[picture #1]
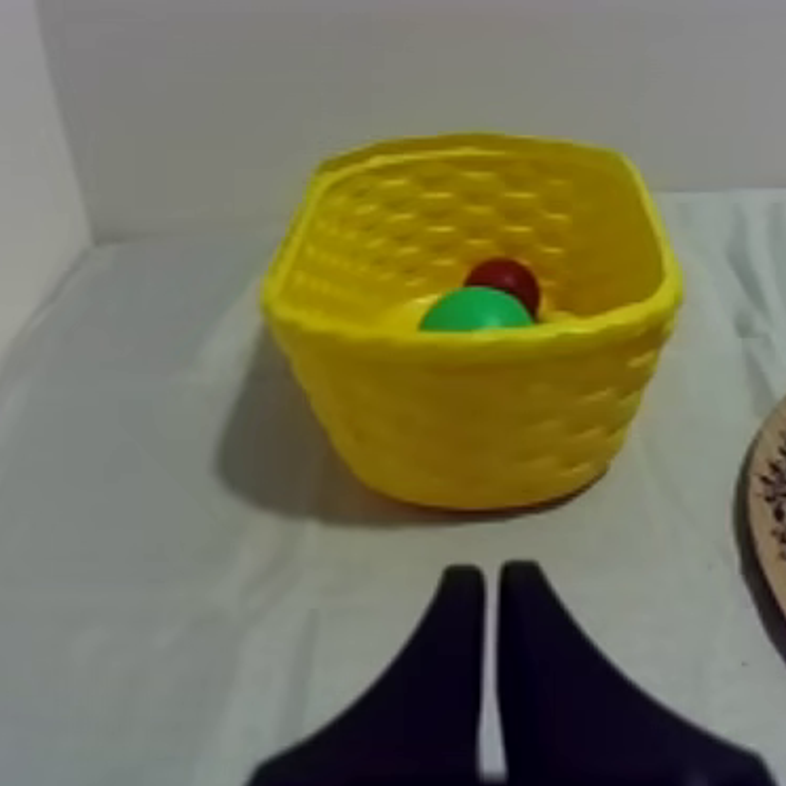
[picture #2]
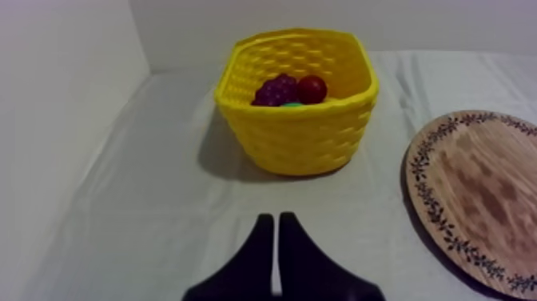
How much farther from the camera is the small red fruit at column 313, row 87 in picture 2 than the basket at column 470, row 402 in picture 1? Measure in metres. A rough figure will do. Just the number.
0.11
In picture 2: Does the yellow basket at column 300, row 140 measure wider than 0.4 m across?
no
